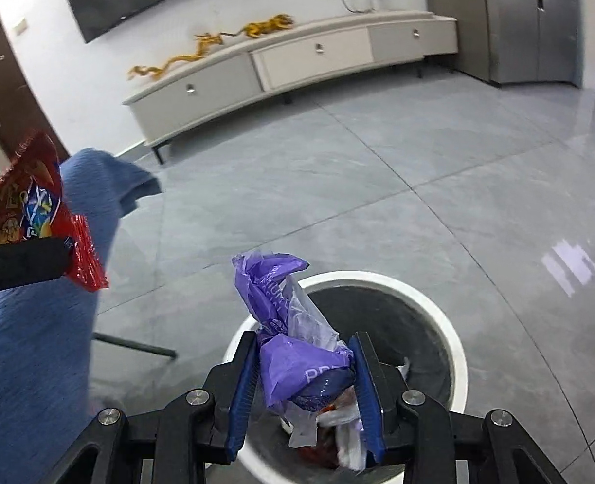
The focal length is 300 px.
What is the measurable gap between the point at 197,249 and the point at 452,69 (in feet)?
5.97

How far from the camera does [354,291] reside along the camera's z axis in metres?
0.34

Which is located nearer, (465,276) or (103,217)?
(103,217)

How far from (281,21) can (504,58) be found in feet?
3.88

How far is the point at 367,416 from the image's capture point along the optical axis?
0.08 m

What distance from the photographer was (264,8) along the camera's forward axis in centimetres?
124.4

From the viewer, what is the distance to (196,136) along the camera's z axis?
61.32 inches

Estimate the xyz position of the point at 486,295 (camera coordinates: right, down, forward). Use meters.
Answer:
(0.391, 0.105, 0.526)

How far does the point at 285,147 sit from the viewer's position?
1.16 meters

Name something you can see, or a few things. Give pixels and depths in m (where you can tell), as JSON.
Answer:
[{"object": "crumpled purple wrapper", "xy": [293, 361], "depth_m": 0.100}, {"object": "blue cloth", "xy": [6, 371]}, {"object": "white-rimmed trash bin", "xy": [456, 346], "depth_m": 0.242}, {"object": "low TV cabinet", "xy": [298, 64], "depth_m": 1.279}]

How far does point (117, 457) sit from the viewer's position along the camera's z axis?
0.164 feet

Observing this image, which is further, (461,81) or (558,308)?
(461,81)

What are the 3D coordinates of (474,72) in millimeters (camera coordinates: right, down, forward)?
(1009, -1004, 1318)

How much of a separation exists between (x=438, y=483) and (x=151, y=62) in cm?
181.3

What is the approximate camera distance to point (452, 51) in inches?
52.48

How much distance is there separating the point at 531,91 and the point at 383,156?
1240 millimetres

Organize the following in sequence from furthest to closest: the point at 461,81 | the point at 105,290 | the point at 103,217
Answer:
the point at 461,81, the point at 105,290, the point at 103,217

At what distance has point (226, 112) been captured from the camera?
4.448 ft
